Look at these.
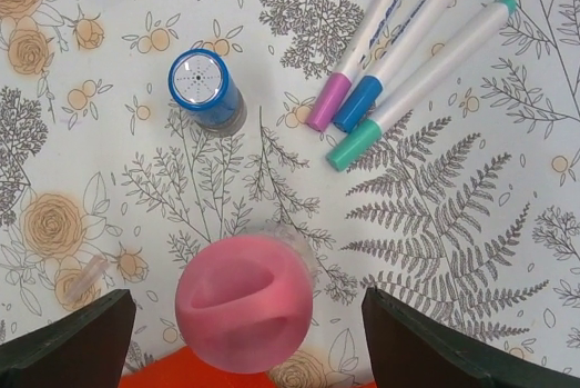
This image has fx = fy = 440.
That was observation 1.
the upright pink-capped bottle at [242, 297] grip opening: 4 centimeters
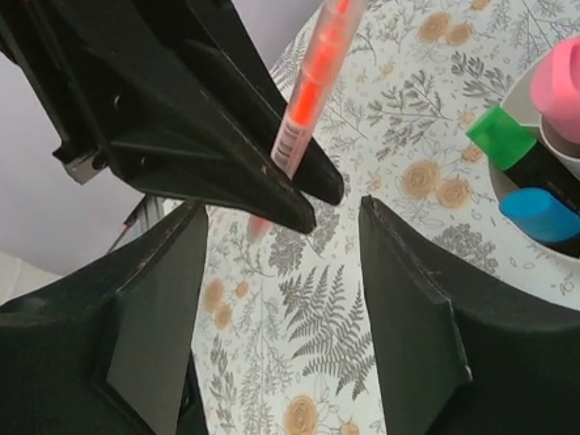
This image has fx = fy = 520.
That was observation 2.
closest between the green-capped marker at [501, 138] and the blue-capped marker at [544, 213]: the blue-capped marker
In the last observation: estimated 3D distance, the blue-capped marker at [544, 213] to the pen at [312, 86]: 16 centimeters
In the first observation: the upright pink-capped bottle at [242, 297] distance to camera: 12 centimeters
